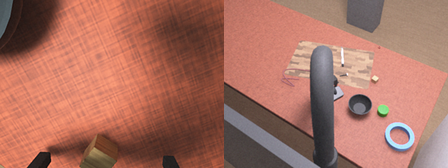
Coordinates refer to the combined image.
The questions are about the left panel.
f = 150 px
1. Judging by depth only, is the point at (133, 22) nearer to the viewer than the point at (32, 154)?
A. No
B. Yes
B.
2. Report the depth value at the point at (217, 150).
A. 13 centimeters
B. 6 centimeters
A.
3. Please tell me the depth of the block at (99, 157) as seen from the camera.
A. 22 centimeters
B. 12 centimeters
B.
